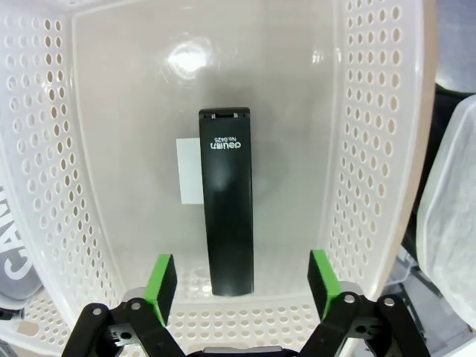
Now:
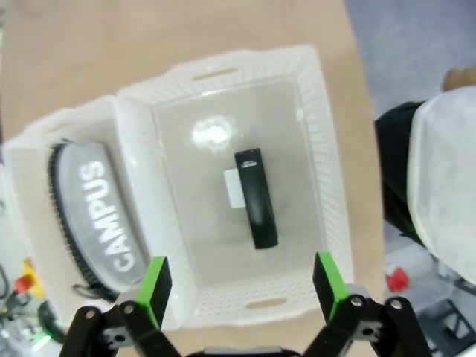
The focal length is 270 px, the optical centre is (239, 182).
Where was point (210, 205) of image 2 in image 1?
[147, 194]
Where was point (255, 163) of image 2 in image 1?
[238, 143]
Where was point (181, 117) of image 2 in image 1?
[113, 30]
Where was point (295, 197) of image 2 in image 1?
[294, 201]
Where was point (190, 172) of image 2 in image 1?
[117, 132]
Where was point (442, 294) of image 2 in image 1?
[397, 279]
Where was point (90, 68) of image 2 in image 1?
out of view
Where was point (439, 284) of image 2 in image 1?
[397, 268]
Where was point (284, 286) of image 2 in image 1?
[250, 323]
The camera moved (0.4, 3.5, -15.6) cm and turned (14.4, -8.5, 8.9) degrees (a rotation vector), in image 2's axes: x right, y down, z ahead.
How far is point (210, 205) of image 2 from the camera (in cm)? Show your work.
Match in image 1: (147, 194)
Lens distortion: small
Without the rotation = (147, 194) rotated by (-14.4, 8.5, -8.9) degrees = (195, 274)
Parallax in y = 274 - 205 = 69 px
Pixels from centre = 274 - 182 = 92 px
Depth = (focal length · move down - pixels from centre · move ahead) / parallax = (270 · 3.5 - 92 · (-15.6)) / 69 = (945 - (-1435.2)) / 69 = 2380.2 / 69 = 34.5 cm
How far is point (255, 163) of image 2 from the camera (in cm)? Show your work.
Match in image 1: (238, 143)
Lens distortion: small
Without the rotation = (238, 143) rotated by (-14.4, 8.5, -8.9) degrees = (278, 209)
Parallax in y = 209 - 163 = 46 px
Pixels from centre = 209 - 182 = 27 px
Depth = (focal length · move down - pixels from centre · move ahead) / parallax = (270 · 3.5 - 27 · (-15.6)) / 46 = (945 - (-421.2)) / 46 = 1366.2 / 46 = 29.7 cm
